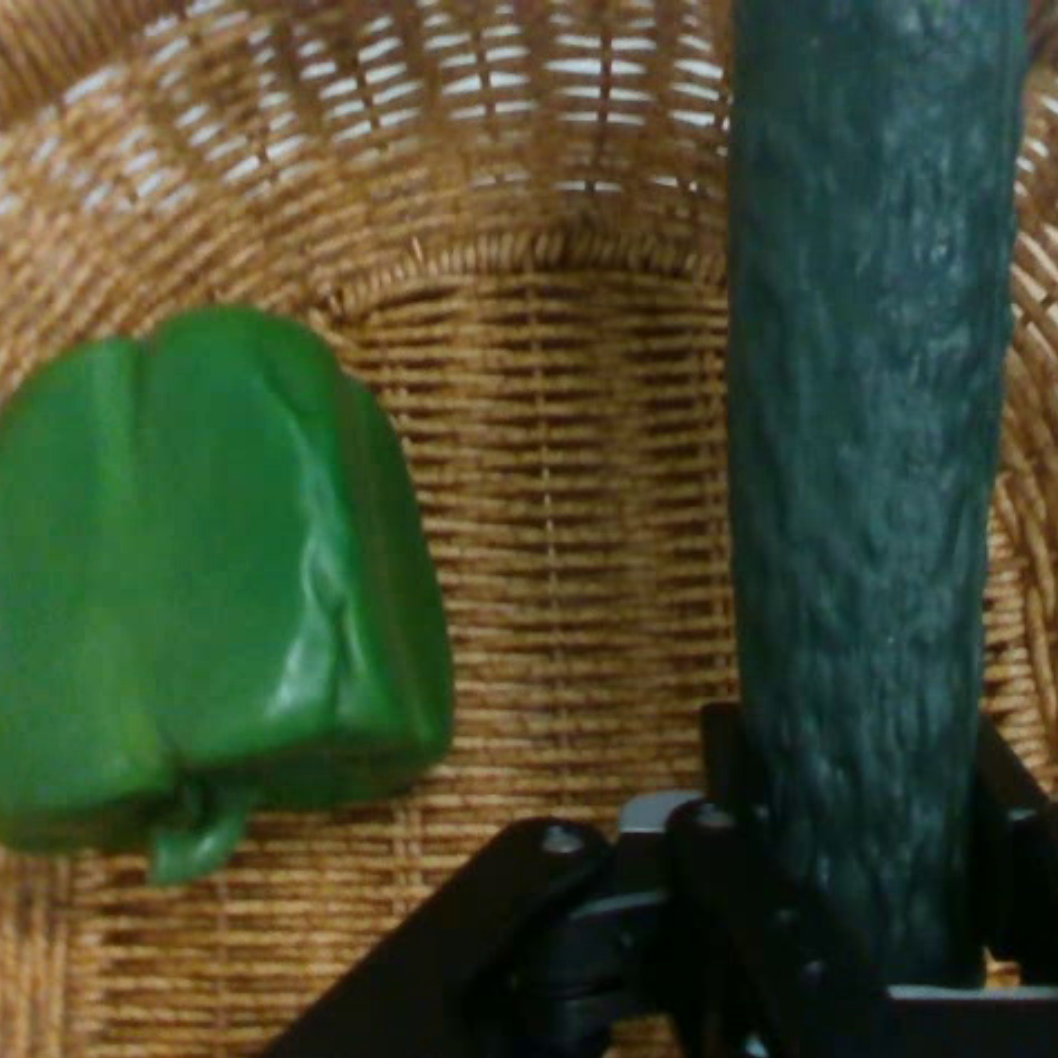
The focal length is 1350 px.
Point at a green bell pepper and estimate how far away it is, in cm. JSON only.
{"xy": [184, 603], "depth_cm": 18.9}
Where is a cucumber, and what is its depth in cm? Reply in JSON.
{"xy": [873, 447], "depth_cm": 14.1}
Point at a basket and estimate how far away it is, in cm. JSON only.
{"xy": [556, 402], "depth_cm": 25.6}
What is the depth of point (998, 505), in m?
0.24
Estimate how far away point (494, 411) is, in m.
0.26
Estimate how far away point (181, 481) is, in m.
0.20
